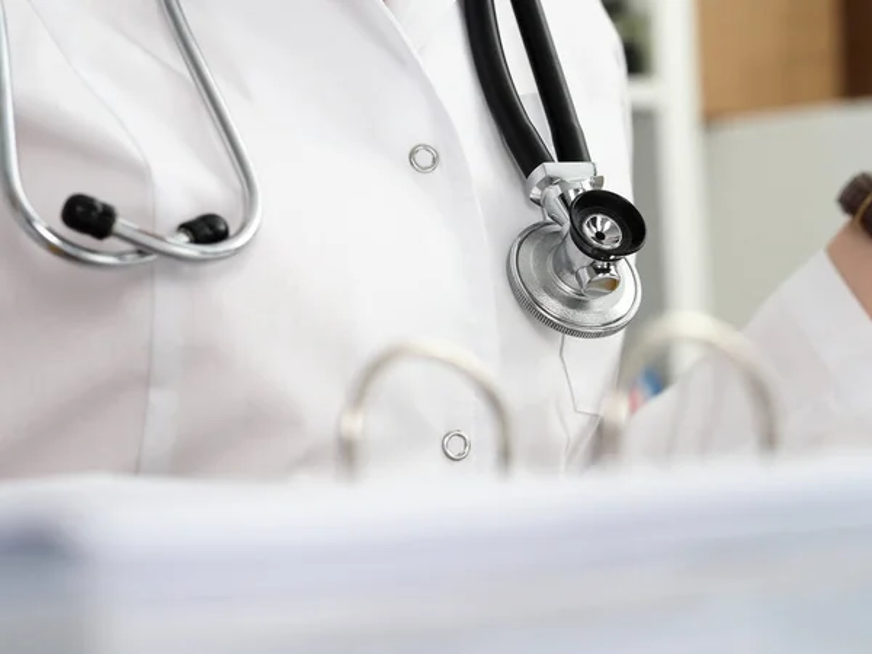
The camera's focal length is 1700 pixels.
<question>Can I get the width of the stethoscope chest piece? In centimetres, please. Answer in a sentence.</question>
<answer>The breadth of the stethoscope chest piece is about 4.5 centimeters.</answer>
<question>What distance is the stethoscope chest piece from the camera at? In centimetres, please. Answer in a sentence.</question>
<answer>Relative to the camera, the stethoscope chest piece sits at a depth of 54.9 centimeters.</answer>
